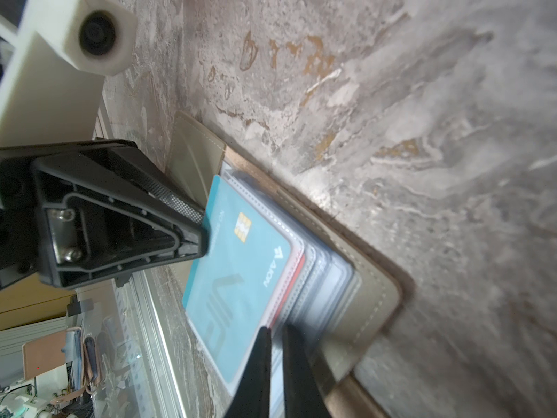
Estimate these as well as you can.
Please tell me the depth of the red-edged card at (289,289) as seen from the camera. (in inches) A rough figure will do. 4in or so.
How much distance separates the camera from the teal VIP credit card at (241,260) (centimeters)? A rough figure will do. 11cm or so.
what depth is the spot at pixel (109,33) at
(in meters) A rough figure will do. Approximately 0.11m.
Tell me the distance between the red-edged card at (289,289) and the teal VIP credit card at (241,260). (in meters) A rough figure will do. Around 0.03m.
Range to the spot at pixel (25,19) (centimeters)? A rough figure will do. It's roughly 9cm from the lens.
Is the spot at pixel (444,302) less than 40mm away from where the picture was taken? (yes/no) No.
